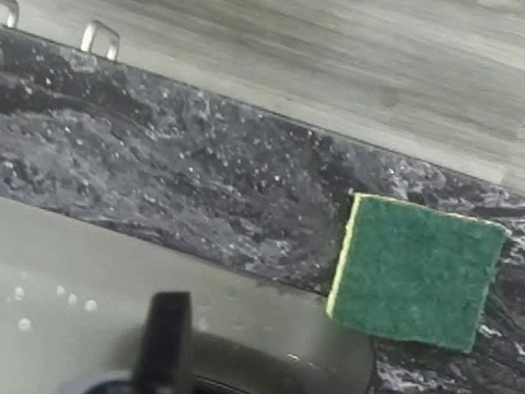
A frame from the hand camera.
**Estimate how far from the lens the counter at pixel 159,158 is. I need it in millimetres.**
419

**check: width of the sponge at pixel 413,271 < 140 millimetres?**
yes

**How far into the scene is the sponge at pixel 413,271, counting from the camera? I need it in millimetres.**
418

